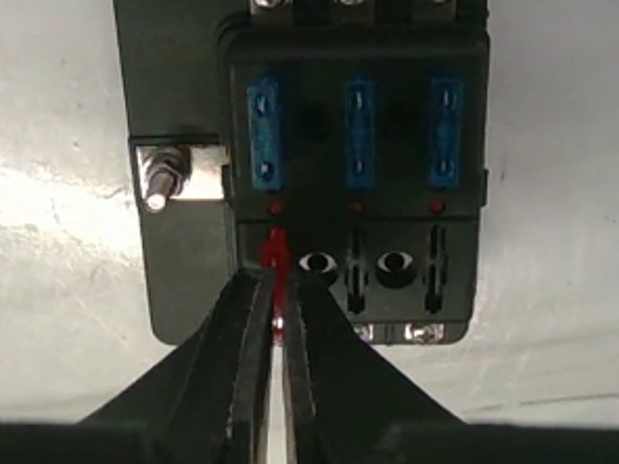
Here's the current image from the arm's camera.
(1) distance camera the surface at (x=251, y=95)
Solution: Its depth is about 14.3 cm.
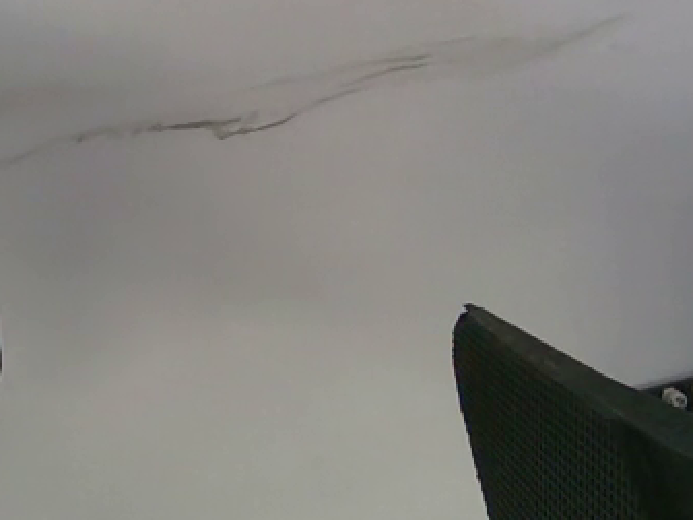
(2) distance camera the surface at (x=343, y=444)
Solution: Its depth is about 27.8 cm.
